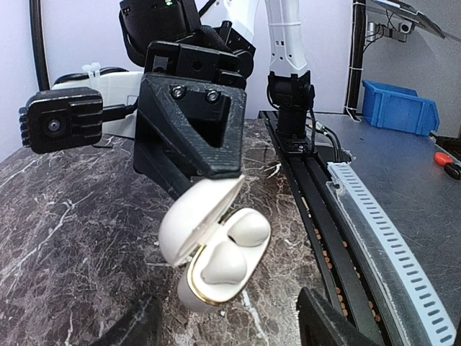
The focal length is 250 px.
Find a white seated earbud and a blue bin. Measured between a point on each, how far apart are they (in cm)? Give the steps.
White seated earbud: at (226, 267), depth: about 8.4 cm
Blue bin: at (392, 107), depth: about 56.6 cm
Gap across the image: about 52.0 cm
Depth gap = 56.6 - 8.4 = 48.2 cm
Total distance = sqrt(gap across the image^2 + depth gap^2) = sqrt(52.0^2 + 48.2^2) = 70.9 cm
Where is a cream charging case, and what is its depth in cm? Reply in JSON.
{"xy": [229, 246], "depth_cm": 9.1}
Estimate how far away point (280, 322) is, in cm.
18.2
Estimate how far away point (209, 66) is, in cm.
14.9
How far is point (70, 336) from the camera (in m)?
0.157
